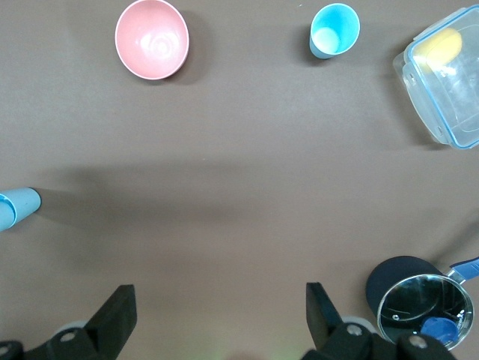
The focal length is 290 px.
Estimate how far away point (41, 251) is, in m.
0.666
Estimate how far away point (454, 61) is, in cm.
47.8
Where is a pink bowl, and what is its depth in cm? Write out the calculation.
Position in the image: (152, 37)
Edges: (115, 39), (188, 39)
Size in the image = 188 - 115 = 73 px
Actual size ≈ 13.0 cm
Depth = focal length * actual size / size in the image = 290 * 13.0 / 73 = 51.6 cm
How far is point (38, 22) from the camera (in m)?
0.561
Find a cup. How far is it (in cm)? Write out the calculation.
Position in the image: (334, 26)
Edges: (310, 31), (359, 31)
Size in the image = 359 - 310 = 49 px
Actual size ≈ 8.3 cm
Depth = focal length * actual size / size in the image = 290 * 8.3 / 49 = 49.1 cm
